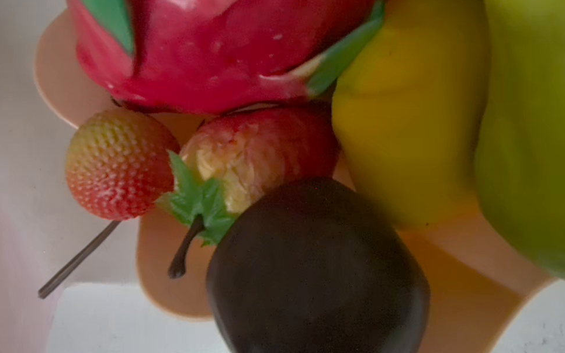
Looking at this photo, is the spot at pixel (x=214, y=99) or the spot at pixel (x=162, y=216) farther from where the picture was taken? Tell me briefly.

My answer is the spot at pixel (x=162, y=216).

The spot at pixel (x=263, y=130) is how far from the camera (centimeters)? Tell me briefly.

I'd estimate 13.3 centimetres.

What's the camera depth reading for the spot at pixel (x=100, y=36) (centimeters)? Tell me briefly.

About 11.9 centimetres.

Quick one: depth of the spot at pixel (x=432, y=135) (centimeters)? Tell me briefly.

I'd say 10.9 centimetres.

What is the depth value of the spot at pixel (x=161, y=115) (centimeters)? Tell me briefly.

Somewhere near 15.1 centimetres.

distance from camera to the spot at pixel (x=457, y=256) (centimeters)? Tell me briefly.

13.7 centimetres or so.

